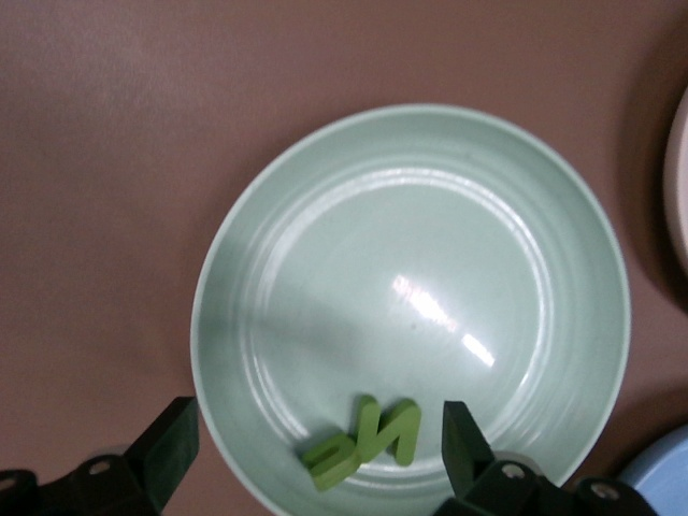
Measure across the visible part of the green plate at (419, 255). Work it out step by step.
True size: about 19.2 cm
Edge pixels: (194, 310), (629, 310)
Size in pixels = 629 - 194 = 435 px
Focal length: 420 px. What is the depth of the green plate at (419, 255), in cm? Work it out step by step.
Depth = focal length * true size / size in pixels = 420 * 19.2 / 435 = 18.5 cm
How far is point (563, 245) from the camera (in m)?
0.197
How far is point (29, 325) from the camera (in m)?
0.180
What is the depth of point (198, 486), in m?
0.197
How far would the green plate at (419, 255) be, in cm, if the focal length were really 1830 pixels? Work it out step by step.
Depth = focal length * true size / size in pixels = 1830 * 19.2 / 435 = 80.8 cm
